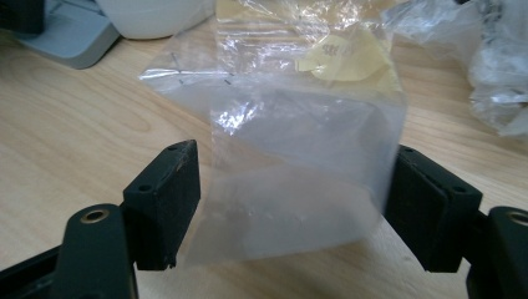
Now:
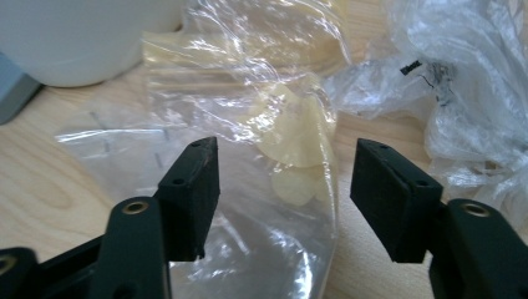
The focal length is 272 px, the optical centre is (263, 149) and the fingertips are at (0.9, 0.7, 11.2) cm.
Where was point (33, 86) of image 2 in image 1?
[114, 36]
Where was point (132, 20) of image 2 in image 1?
out of view
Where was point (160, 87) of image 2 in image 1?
[227, 37]
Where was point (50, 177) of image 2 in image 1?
[131, 107]
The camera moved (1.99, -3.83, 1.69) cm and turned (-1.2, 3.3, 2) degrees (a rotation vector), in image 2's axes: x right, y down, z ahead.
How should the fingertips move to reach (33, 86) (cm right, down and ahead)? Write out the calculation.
In image 1: (114, 36)
Lens distortion: small
Corrected for the turn = (114, 36) rotated by (1.2, -3.3, -2) degrees = (87, 31)
Shift in y = 31 - 86 = -55 px
Pixels from centre = 31 - 149 = -118 px
Depth = (focal length · move down - pixels from centre · move ahead) / shift = (272 · (-3.83) - (-118) · 1.69) / (-55) = (-1041.76 - (-199.42)) / (-55) = -842.34 / (-55) = 15.3 cm
Right of the camera ≈ -13.1 cm
Down from the camera ≈ -3.6 cm
From the fingertips = (right, down, depth) - fingertips = (-13.1, -3.6, 15.3) - (0.9, 0.7, 11.2) = (-14.0, -4.3, 4.1) cm
If I closed now, would that point be between the fingertips? no
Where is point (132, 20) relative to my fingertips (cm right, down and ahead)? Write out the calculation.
In image 1: out of view, so can't triangulate
Depth by eye ≈ 14.7 cm
Right of the camera = (x - centre x) · depth / focal length = (132 - 263) · 14.7 / 272 = -7.1 cm
Down from the camera = (y - centre y) · depth / focal length = (20 - 149) · 14.7 / 272 = -7.0 cm
From the fingertips = (right, down, depth) - fingertips = (-7.1, -7.0, 14.7) - (0.9, 0.7, 11.2) = (-8.0, -7.7, 3.5) cm
If I closed now, would that point be between the fingertips? no
